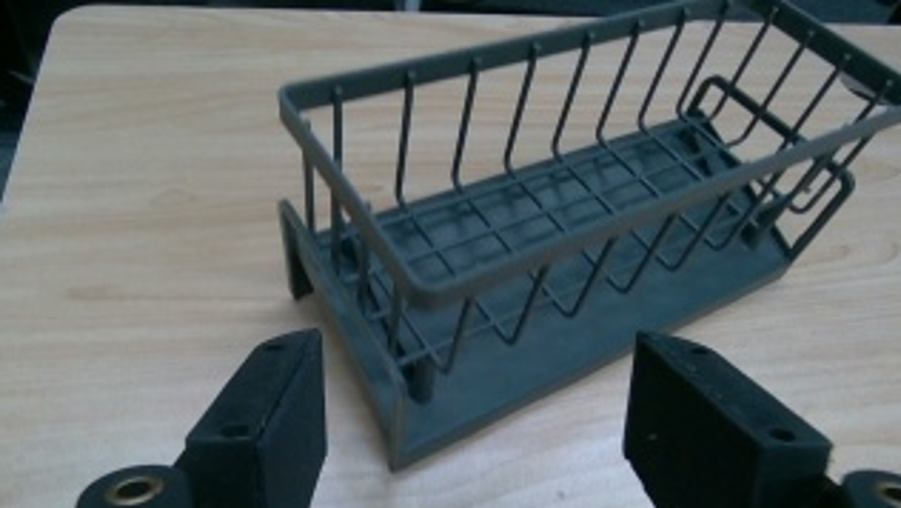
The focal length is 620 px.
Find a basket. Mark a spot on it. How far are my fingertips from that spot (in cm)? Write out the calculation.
Where the fingertips would meet: pixel (472, 384), depth ~ 11.4 cm
Basket: pixel (571, 178), depth ~ 30.8 cm
Ahead = object depth - fingertip depth = 30.8 - 11.4 = 19.4 cm
Right of the fingertips ~ 6.6 cm
Down from the fingertips ~ -8.9 cm
Straight-line distance = sqrt(ahead**2 + right**2 + down**2) = sqrt(19.4**2 + 6.6**2 + (-8.9)**2) = 22.3 cm
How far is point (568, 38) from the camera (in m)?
0.243
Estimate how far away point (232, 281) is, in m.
0.276
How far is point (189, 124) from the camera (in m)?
0.333
